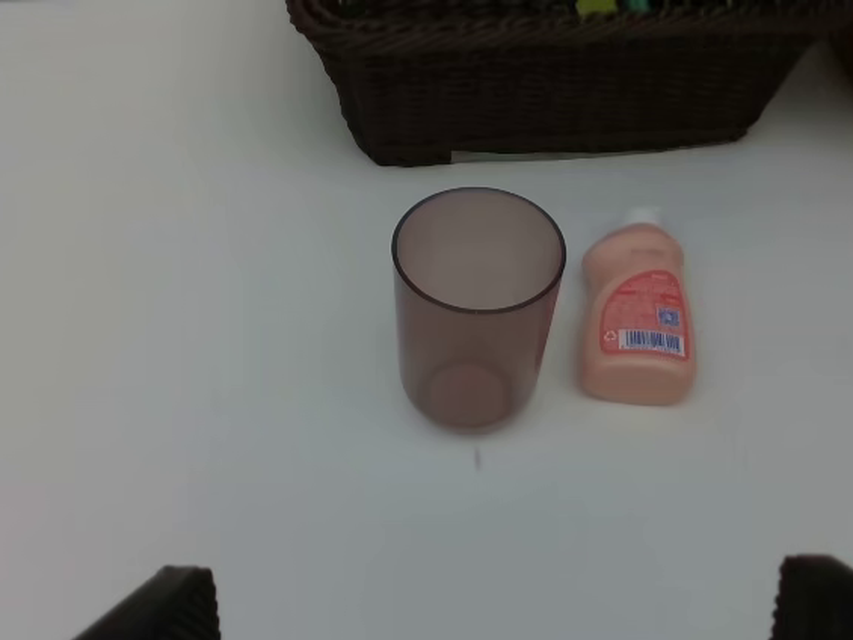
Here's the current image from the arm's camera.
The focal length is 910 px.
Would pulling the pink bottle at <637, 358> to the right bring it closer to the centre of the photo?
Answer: no
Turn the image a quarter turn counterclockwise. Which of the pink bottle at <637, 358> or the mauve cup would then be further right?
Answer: the pink bottle
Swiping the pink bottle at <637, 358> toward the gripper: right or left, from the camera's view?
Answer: left
